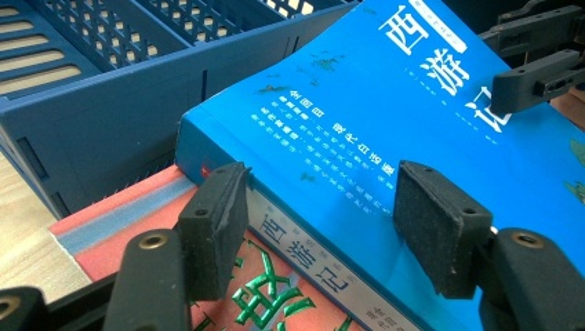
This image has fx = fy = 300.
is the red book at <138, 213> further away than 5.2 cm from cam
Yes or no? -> yes
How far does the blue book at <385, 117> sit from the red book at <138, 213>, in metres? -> around 0.108 m
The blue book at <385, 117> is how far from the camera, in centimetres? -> around 13.4 cm
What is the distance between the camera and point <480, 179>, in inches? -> around 5.2 in
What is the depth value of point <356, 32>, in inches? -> around 6.5 in
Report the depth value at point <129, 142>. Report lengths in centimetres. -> around 14.7 cm
